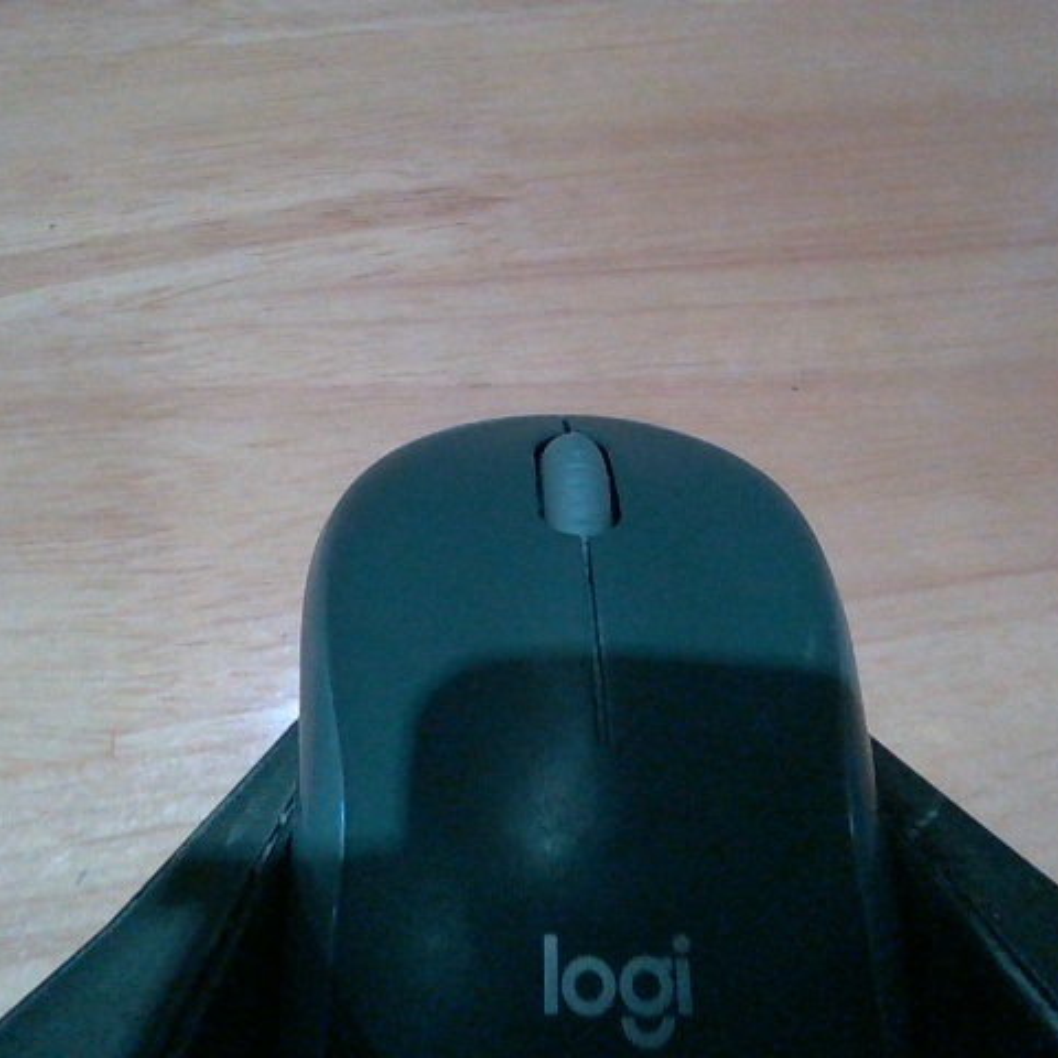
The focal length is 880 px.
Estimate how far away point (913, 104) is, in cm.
18.2
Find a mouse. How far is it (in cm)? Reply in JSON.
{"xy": [587, 821], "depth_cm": 7.1}
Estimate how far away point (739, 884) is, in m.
0.07
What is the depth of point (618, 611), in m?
0.08
